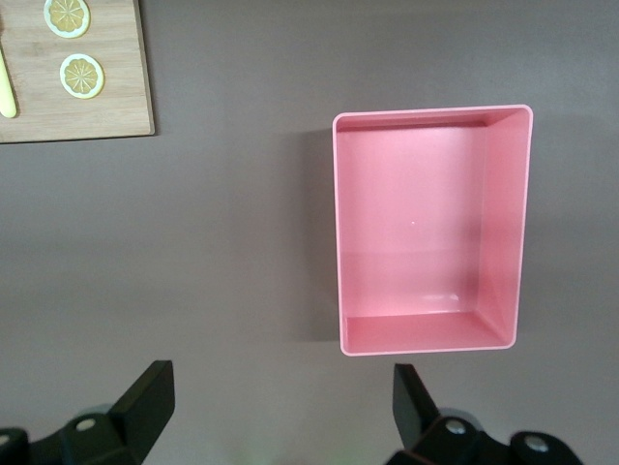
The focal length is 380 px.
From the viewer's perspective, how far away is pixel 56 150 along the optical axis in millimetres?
553

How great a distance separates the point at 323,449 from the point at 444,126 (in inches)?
22.85

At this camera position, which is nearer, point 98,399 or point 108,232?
point 108,232

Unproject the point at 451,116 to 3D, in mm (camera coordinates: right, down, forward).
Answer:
(186, -156, 497)

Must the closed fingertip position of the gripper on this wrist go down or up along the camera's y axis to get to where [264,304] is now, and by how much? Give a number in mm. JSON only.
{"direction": "down", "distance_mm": 54}

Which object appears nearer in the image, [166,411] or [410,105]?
[166,411]

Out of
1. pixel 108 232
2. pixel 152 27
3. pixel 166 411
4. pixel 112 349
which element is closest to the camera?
pixel 166 411

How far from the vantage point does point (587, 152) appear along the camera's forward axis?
1.803ft

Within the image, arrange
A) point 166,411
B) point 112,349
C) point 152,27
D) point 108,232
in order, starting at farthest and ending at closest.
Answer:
1. point 112,349
2. point 108,232
3. point 152,27
4. point 166,411

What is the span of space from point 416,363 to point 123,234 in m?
0.519

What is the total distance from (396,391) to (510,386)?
614 mm

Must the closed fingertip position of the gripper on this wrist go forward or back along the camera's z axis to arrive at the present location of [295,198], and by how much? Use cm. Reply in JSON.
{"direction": "forward", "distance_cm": 40.4}

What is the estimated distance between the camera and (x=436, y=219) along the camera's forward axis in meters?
0.572

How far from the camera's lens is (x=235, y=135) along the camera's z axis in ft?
1.797

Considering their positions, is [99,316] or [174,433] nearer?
[99,316]

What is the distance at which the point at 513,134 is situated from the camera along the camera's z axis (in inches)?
19.08

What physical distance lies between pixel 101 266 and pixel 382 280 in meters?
0.448

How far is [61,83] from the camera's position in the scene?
521 millimetres

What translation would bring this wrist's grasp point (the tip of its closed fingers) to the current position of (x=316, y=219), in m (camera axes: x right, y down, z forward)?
(0.018, -0.082, 0.410)

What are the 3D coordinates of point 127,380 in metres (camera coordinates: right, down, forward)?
(-0.316, 0.250, 0.636)

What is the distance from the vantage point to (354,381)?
63.5 cm

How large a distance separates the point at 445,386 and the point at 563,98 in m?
0.484

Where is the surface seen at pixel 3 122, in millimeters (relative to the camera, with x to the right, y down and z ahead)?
(-443, -160, 533)

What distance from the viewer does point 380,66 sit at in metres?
0.526

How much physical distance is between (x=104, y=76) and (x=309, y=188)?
1.072 feet

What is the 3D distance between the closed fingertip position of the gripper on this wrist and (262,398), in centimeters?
53.4

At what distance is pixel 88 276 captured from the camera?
1.954 feet
